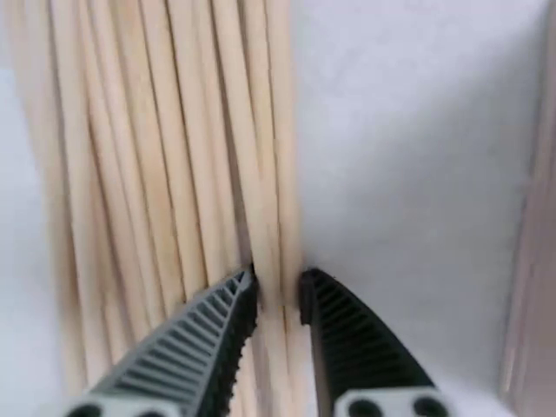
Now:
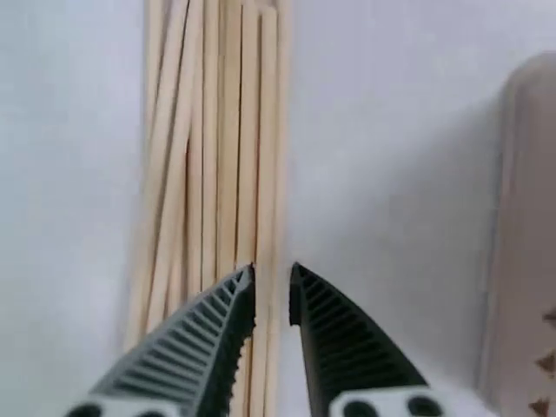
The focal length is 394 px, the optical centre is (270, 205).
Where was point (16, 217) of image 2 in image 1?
out of view
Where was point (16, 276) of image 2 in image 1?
out of view
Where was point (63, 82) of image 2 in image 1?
out of view
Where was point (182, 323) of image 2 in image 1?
on the gripper
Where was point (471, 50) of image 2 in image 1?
out of view
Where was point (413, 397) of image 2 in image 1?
on the gripper
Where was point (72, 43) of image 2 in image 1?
out of view
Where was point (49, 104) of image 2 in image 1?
out of view
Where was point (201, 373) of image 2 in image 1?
on the gripper
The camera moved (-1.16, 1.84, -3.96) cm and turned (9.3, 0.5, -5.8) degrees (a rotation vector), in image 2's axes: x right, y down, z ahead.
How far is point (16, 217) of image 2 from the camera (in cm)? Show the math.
Match in image 1: out of view, so can't triangulate
Estimated depth ≈ 14.9 cm
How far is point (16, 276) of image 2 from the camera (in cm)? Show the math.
Match in image 1: out of view, so can't triangulate
Estimated depth ≈ 15.4 cm
